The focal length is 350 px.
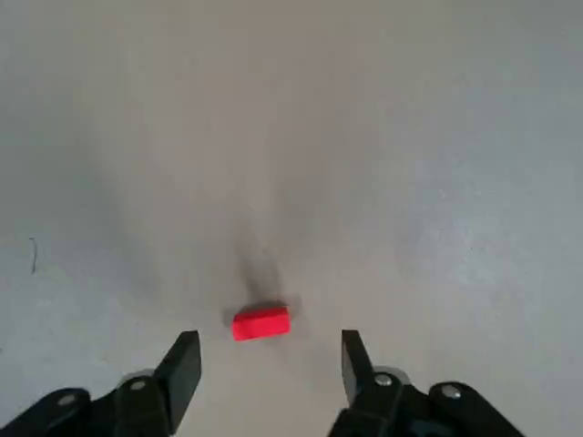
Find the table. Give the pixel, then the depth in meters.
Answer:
(411, 137), 0.193 meters

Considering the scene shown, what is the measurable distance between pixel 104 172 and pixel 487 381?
0.25m

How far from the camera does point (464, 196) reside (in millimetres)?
197

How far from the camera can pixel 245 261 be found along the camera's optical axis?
20.1cm

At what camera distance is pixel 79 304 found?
20.2cm

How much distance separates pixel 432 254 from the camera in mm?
201

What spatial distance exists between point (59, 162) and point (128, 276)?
0.07 metres

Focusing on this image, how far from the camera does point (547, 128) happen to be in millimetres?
192

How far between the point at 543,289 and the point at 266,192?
170 mm

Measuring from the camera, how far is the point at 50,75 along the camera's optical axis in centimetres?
18.6

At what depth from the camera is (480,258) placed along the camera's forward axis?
0.20m

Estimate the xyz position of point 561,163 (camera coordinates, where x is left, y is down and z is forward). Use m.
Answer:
(-0.149, -0.031, 0.194)

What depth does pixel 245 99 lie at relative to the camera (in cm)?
19.0

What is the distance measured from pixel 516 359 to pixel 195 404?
194mm

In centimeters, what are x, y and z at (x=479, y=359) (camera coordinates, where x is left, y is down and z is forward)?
(-11.2, 8.3, 20.9)
